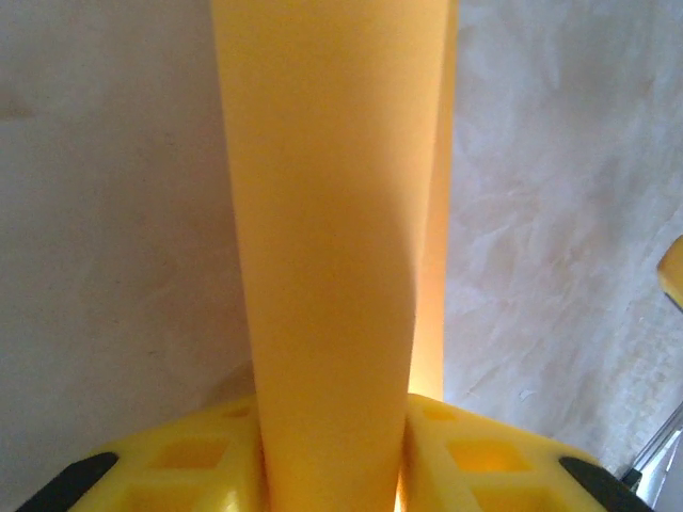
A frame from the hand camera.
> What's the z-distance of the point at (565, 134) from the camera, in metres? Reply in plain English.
About 0.155 metres.
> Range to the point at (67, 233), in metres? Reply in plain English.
Approximately 0.068 metres.
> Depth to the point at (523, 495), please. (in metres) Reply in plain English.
0.058 metres.
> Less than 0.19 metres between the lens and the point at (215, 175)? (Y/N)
Y.
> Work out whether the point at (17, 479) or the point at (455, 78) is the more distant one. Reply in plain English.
The point at (455, 78) sits farther back.
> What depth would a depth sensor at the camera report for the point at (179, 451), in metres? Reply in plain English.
The camera is 0.071 metres from the point at (179, 451).
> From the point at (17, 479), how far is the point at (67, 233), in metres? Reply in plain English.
About 0.047 metres, straight-line.
